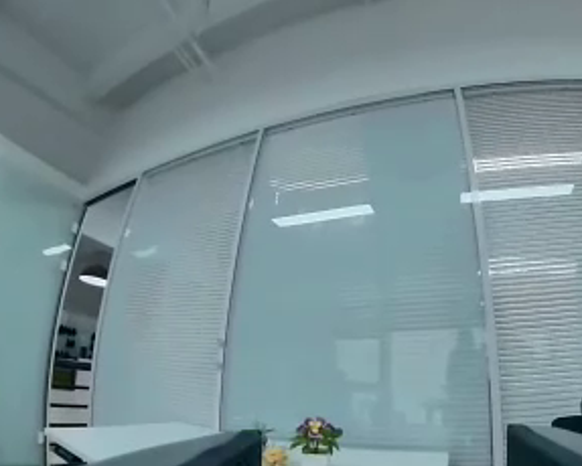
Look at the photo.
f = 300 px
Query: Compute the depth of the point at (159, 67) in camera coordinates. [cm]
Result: 276.5
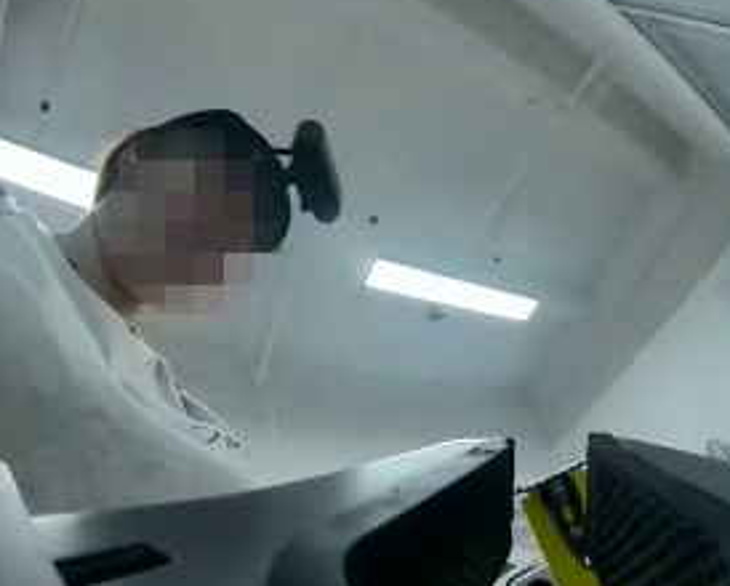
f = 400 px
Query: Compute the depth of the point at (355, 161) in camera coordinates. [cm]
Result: 252.8
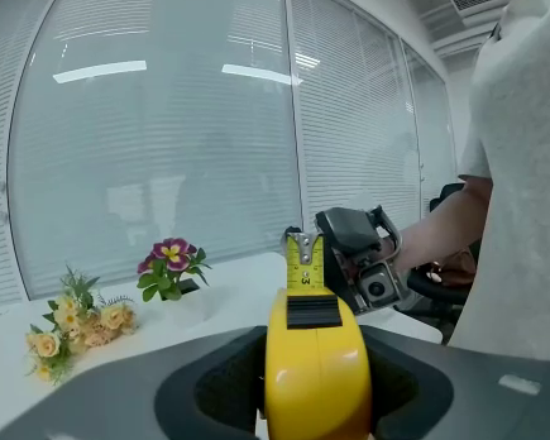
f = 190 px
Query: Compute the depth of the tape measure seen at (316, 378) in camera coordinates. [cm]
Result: 6.1
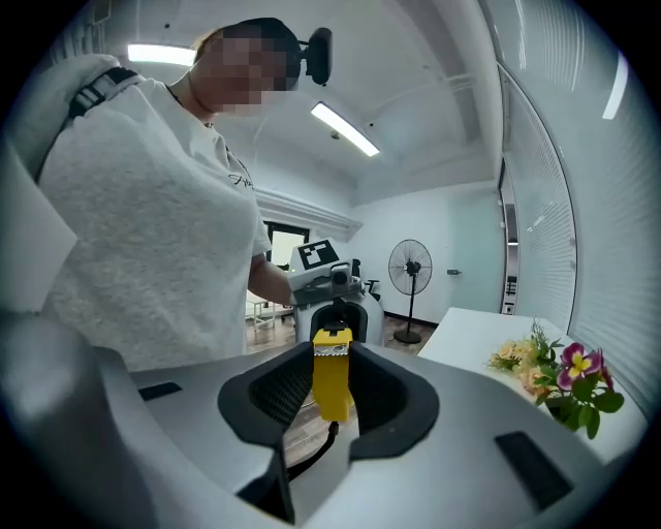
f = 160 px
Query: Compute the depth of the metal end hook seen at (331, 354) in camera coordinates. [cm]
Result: 9.3
